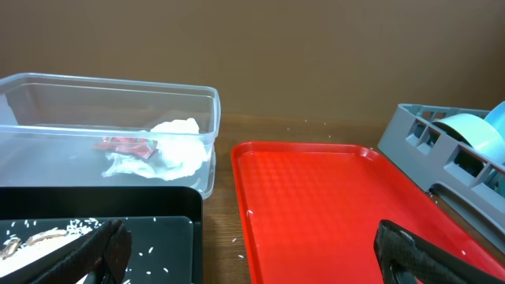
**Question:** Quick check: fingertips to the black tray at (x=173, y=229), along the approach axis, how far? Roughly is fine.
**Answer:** about 0.15 m

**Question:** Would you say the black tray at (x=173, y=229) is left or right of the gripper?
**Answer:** left

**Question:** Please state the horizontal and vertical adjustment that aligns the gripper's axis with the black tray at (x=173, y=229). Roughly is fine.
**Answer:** left by 0.09 m and down by 0.15 m

